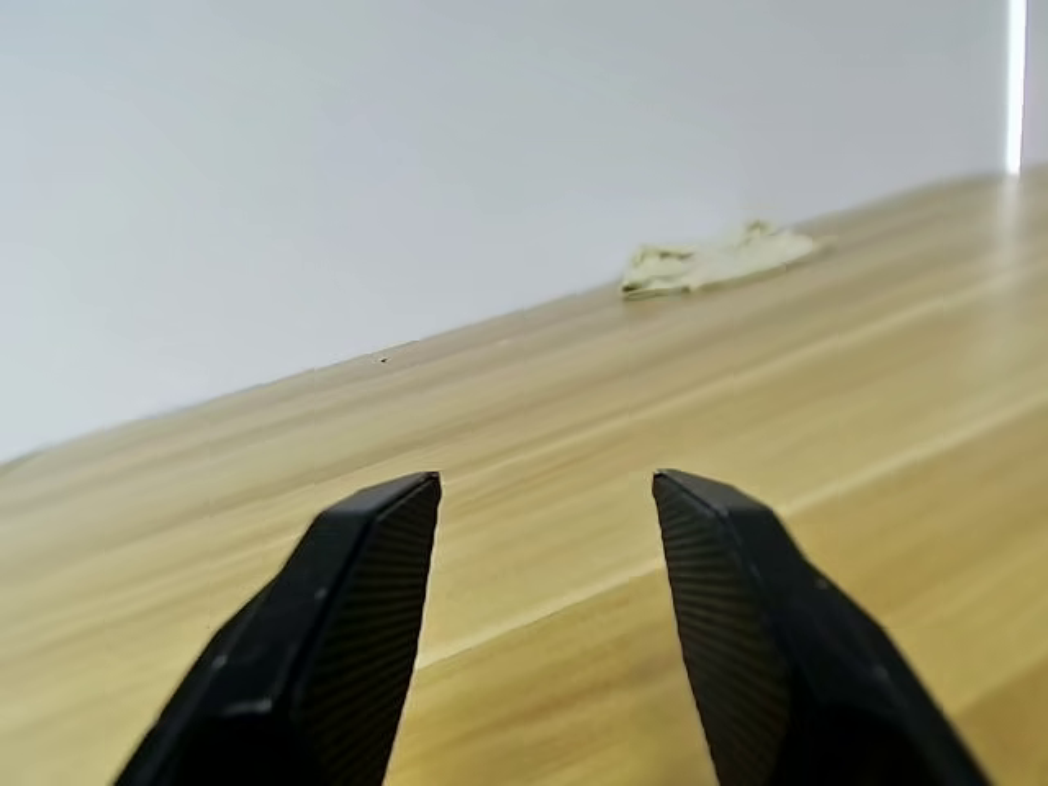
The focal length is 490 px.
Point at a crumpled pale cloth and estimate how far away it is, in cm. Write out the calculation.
Location: (714, 259)
Edge pixels: (622, 280), (810, 236)
Size in the image = √((810 − 622)² + (280 − 236)²) = 193 px
True size ≈ 22.7 cm
Distance = focal length × true size / size in the image = 490 × 22.7 / 193 = 57.6 cm
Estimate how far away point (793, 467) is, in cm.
22.3
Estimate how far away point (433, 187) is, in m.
0.584
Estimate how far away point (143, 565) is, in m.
0.286
